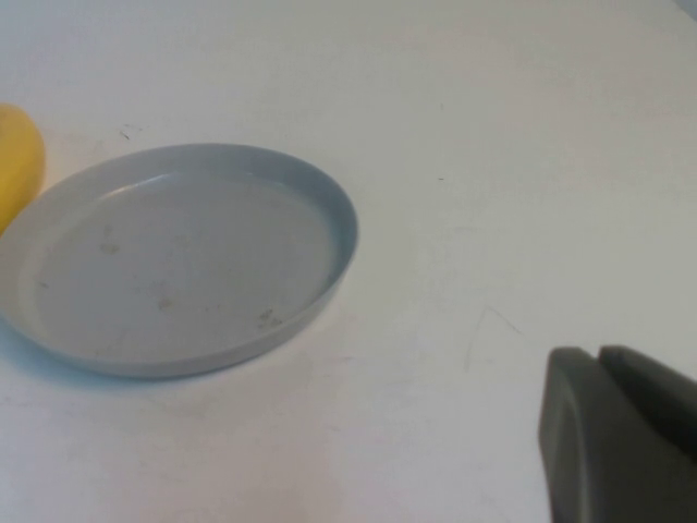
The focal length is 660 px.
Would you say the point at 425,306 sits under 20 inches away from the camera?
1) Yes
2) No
1) Yes
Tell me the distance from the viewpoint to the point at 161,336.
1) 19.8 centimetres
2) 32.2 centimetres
2) 32.2 centimetres
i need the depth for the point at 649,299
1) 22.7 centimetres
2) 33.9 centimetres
2) 33.9 centimetres
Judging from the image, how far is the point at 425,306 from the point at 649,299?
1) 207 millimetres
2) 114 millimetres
2) 114 millimetres
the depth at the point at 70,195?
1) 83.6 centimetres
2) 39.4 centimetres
2) 39.4 centimetres
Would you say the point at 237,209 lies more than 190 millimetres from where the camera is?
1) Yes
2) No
1) Yes
